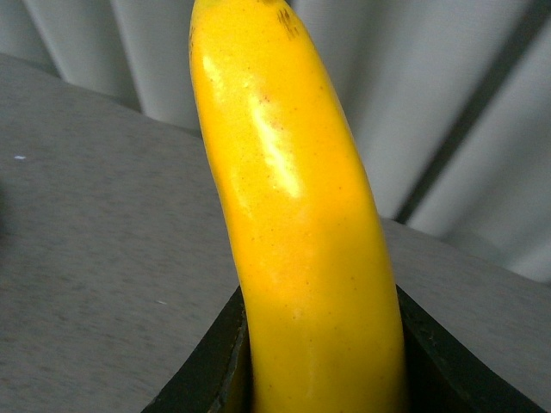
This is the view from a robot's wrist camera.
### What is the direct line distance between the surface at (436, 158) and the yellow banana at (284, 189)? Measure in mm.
approx. 290 millimeters

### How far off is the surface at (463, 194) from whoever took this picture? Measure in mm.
approx. 333 millimeters

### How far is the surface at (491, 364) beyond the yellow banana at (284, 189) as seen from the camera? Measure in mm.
approx. 225 millimeters

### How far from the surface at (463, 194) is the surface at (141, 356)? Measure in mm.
approx. 329 millimeters

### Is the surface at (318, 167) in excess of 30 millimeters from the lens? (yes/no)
yes

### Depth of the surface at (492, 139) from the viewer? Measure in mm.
approx. 274 millimeters

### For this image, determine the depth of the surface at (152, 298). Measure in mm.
approx. 313 millimeters

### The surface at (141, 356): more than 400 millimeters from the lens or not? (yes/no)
no

